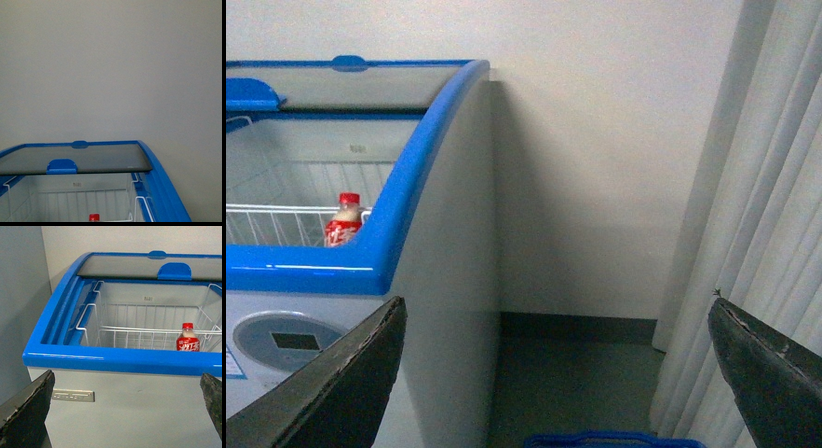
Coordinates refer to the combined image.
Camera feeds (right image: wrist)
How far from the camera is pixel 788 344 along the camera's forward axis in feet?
0.258

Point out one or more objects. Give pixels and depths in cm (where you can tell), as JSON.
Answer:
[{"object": "blue plastic basket", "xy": [611, 439]}, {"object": "fridge", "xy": [403, 214], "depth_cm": 30.5}, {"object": "drink", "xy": [342, 219], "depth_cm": 57.6}, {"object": "pale curtain", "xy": [767, 186], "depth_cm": 52.4}]

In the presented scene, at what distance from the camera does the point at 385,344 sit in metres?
0.086

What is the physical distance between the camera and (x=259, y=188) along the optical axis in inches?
28.55

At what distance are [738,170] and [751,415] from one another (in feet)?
1.914

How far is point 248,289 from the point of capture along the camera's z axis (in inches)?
10.86

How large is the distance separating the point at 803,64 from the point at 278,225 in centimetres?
81.0

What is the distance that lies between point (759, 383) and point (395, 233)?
0.855ft

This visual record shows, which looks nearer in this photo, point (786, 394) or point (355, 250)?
point (786, 394)

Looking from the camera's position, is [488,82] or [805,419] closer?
[805,419]

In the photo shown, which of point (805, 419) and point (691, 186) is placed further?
point (691, 186)

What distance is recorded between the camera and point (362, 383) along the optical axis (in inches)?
3.06

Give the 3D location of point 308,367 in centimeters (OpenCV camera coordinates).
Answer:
(-4.2, 2.7, 7.1)

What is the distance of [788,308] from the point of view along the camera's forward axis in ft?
1.562

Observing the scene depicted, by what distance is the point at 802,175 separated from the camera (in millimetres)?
461

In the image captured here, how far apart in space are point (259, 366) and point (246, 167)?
1.712 ft

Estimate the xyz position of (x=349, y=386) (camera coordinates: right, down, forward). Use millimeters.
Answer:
(-35, 31, 73)

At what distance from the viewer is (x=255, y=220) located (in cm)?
61.9
